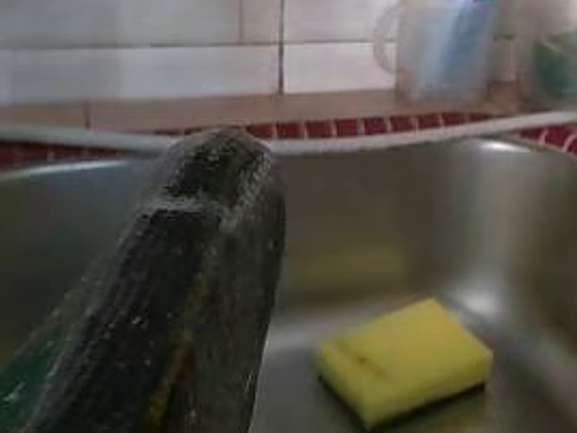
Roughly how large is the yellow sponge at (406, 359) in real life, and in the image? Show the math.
True size ≈ 9.4 cm
Endpoints: (335, 389), (470, 334)
Size in pixels = sqrt((470 - 335)^2 + (389 - 334)^2) = 146 px
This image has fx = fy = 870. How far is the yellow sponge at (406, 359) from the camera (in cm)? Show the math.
Depth = focal length * true size / size in pixels = 870 * 9.4 / 146 = 56.0 cm
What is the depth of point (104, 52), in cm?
55.7
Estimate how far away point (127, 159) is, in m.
0.498
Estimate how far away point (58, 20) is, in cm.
54.1
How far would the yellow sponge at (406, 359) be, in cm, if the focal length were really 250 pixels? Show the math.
Depth = focal length * true size / size in pixels = 250 * 9.4 / 146 = 16.1 cm
